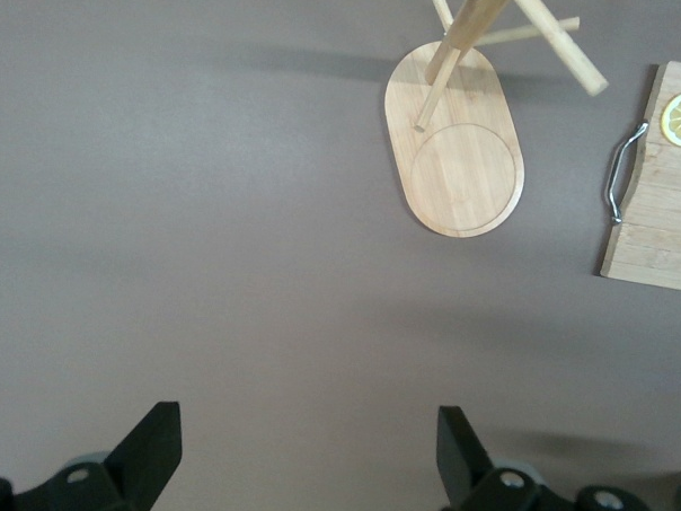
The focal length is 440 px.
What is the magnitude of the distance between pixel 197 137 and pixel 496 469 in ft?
1.633

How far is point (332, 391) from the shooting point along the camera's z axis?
0.559 m

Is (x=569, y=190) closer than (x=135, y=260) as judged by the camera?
Yes

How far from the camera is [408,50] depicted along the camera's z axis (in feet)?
1.622

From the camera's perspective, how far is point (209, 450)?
57.9 cm

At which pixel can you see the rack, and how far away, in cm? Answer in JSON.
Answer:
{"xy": [458, 158], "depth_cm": 50.0}

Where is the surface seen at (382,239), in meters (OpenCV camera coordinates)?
(0.051, -0.019, 0.527)

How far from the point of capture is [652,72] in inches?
19.16

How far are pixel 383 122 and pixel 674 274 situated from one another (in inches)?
14.92

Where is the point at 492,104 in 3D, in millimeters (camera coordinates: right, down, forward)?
(169, -168, 489)

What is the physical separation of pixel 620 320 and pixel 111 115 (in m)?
0.662

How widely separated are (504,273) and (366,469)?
0.313 m

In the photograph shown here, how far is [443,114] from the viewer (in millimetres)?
493

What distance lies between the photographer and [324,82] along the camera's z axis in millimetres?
503

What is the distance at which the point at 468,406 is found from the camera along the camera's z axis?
0.554m

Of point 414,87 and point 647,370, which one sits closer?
point 414,87

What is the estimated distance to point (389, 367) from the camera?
0.551 m
